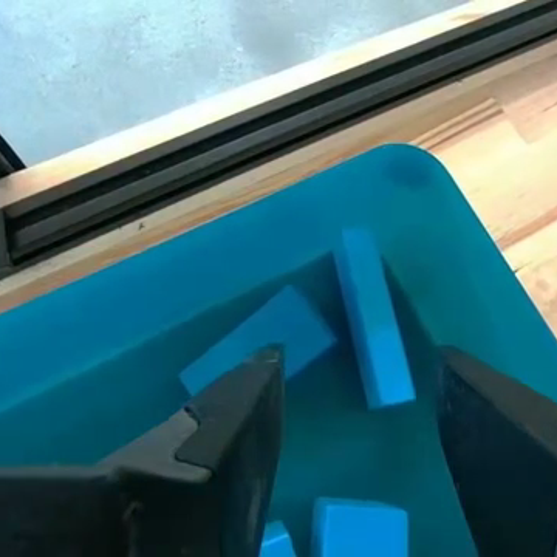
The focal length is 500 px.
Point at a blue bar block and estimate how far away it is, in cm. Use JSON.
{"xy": [387, 381], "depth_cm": 20.7}
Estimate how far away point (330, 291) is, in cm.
23.5
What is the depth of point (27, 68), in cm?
102.4
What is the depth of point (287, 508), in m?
0.206
